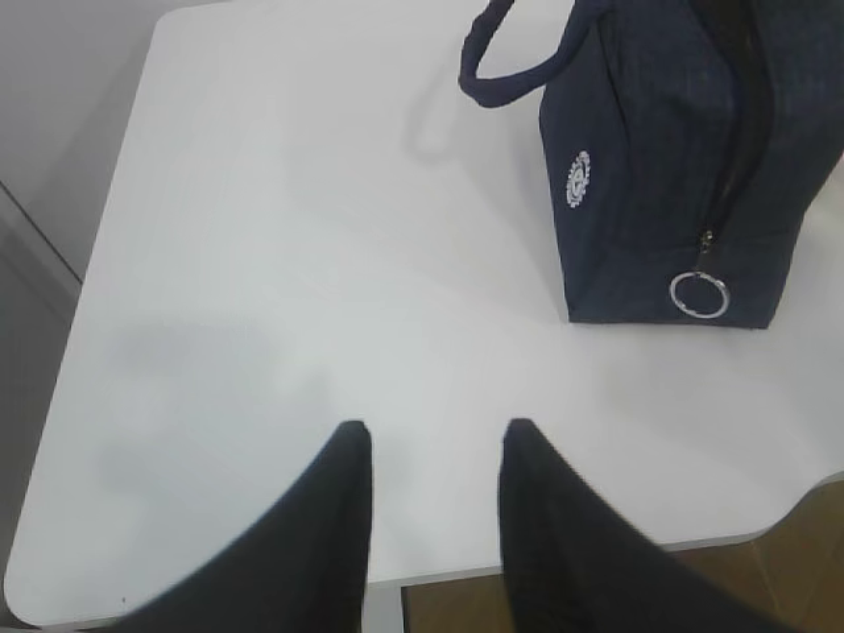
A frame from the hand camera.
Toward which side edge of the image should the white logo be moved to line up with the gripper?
Left
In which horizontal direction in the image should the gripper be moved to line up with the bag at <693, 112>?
Right
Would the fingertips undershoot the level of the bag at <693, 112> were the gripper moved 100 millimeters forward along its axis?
Yes
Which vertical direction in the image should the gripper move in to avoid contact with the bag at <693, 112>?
Down
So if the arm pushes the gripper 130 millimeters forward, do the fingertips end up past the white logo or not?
No
